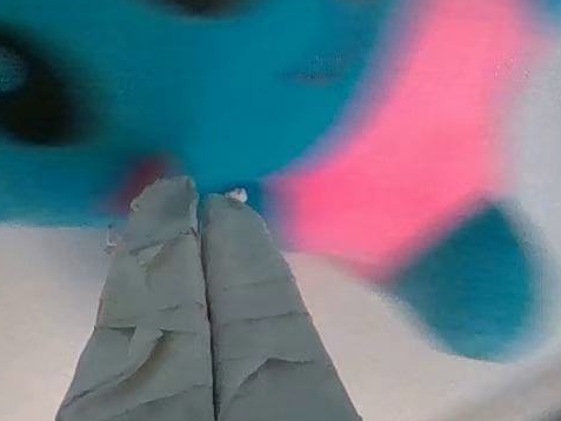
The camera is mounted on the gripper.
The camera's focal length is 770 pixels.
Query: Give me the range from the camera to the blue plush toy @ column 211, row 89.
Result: Depth: 14cm.
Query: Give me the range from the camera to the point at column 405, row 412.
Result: Depth: 28cm.
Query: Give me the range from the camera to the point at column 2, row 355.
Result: Depth: 19cm.
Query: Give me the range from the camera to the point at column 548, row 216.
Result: Depth: 31cm.
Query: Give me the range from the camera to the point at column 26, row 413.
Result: Depth: 20cm.
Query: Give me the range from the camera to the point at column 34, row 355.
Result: Depth: 20cm.
